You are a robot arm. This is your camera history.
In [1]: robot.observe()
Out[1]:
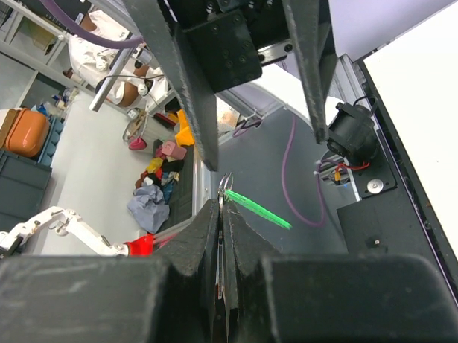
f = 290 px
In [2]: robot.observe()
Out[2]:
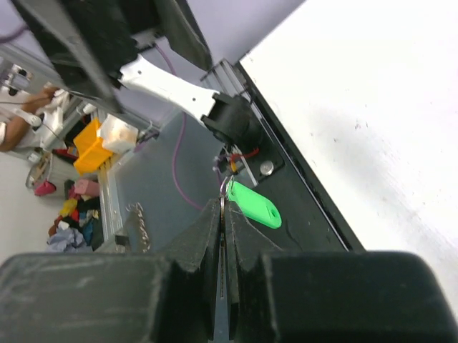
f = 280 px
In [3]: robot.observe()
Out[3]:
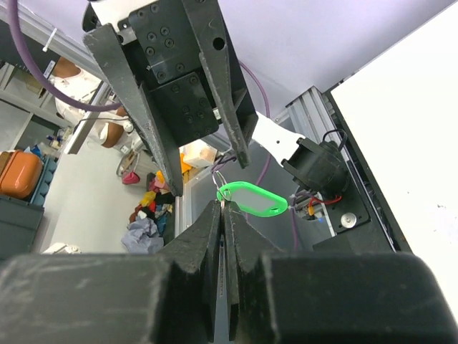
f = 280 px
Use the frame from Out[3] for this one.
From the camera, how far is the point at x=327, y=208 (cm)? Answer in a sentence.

The camera is 56.2 centimeters from the point at x=327, y=208.

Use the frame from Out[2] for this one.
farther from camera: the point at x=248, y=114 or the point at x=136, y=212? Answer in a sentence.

That would be the point at x=136, y=212.

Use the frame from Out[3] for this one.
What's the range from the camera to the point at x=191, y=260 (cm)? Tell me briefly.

Around 7.2 centimeters.

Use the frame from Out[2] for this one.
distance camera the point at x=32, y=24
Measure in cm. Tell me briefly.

Around 17.3 centimeters.

